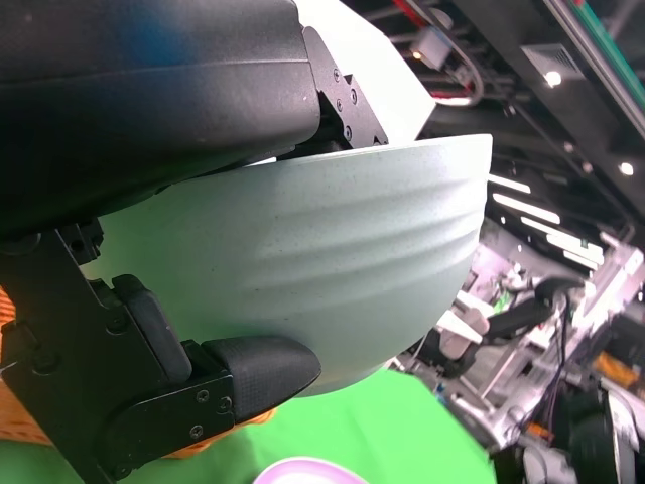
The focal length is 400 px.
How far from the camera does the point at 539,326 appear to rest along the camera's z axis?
2.131 m

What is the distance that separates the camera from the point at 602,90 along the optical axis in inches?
147.81

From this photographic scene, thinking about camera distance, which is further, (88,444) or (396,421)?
(396,421)

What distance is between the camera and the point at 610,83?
3.496 metres

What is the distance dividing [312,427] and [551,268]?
5.943 meters

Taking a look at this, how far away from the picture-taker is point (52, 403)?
0.066m

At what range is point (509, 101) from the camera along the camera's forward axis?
4835 millimetres

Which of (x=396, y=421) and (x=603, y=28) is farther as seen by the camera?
(x=603, y=28)

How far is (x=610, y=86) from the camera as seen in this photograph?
3.518 m

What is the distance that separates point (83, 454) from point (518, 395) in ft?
10.112

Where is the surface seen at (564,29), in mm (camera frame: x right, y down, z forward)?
(1919, -1745, 3180)

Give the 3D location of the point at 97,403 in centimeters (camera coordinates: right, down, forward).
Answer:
(-4.1, 2.8, 6.9)

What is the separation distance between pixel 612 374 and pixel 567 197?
3189 millimetres

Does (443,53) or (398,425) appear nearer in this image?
(398,425)

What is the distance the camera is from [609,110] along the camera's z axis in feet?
12.959

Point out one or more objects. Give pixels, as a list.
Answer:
- bowl [303, 273]

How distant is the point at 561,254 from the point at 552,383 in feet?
11.566

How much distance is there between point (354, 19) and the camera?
2.038 meters
